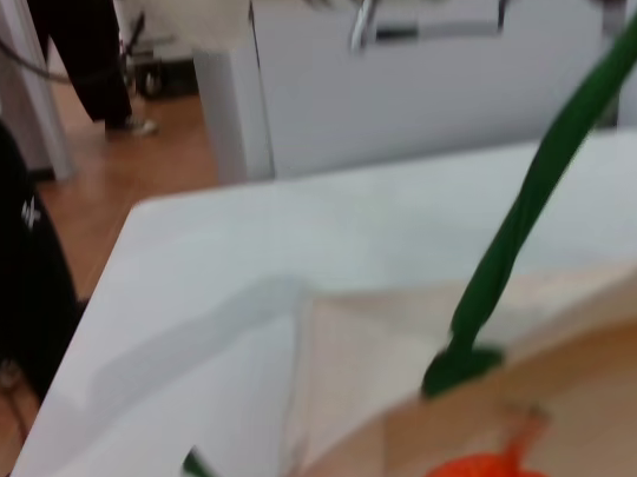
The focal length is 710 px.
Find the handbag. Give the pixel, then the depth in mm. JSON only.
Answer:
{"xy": [596, 363], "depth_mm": 470}

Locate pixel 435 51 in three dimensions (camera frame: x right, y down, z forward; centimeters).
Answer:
(13.5, -21.5, 82.8)

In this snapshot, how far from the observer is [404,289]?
22.28 inches

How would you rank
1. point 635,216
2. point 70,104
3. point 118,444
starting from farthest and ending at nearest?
point 70,104 → point 635,216 → point 118,444

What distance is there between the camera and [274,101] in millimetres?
835

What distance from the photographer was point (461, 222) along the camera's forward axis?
0.698m

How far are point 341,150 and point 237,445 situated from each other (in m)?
0.473

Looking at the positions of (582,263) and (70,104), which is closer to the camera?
(582,263)

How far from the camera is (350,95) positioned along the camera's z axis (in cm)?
83.7

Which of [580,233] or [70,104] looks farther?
[70,104]

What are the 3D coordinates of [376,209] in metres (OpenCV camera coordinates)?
(0.062, -0.031, 0.752)

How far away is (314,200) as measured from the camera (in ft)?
2.600

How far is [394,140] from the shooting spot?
2.833 feet

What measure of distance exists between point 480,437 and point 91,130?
377.5cm

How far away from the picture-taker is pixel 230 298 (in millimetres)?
623

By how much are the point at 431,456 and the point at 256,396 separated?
0.458ft

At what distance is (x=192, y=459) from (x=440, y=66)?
1.870 feet

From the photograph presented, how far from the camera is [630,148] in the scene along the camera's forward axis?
805 mm
